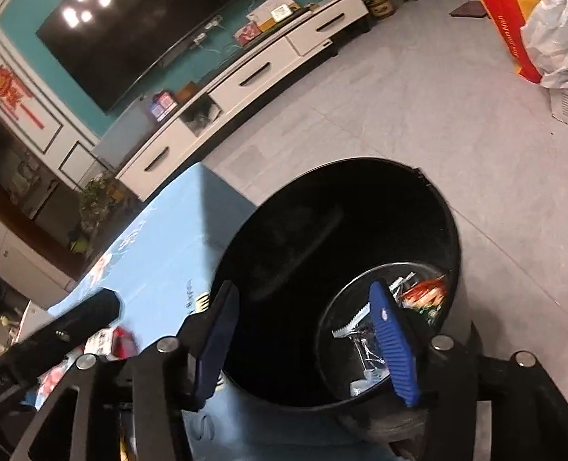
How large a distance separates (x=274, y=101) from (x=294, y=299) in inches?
66.33

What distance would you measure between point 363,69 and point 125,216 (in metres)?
1.66

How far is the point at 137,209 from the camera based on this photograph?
5.983ft

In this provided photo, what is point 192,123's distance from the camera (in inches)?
69.34

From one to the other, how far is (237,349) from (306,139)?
44.04 inches

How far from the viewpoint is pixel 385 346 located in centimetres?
9.3

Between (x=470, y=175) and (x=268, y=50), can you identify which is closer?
(x=470, y=175)

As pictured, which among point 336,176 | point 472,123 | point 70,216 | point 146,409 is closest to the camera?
point 146,409

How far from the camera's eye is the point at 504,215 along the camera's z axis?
52.4 cm

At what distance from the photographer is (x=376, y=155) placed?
901mm

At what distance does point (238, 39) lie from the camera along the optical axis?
1716mm

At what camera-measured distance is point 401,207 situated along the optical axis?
0.868 feet

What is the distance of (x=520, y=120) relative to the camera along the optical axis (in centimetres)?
60.3

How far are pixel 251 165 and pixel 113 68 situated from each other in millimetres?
1282

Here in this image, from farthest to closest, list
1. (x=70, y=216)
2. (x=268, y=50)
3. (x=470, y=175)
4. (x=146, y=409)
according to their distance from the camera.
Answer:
1. (x=70, y=216)
2. (x=268, y=50)
3. (x=470, y=175)
4. (x=146, y=409)

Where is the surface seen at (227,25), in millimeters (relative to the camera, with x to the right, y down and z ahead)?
(-412, -1380, 1641)

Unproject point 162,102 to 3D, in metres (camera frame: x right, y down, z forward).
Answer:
(-0.787, -0.799, 1.654)

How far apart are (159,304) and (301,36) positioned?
179.9cm

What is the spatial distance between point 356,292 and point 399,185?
18.5cm

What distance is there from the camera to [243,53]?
157.3 cm

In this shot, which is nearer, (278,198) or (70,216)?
(278,198)

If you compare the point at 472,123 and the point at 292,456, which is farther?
the point at 472,123

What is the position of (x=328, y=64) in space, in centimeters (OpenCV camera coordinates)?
(26.6, -105.9, 166.5)
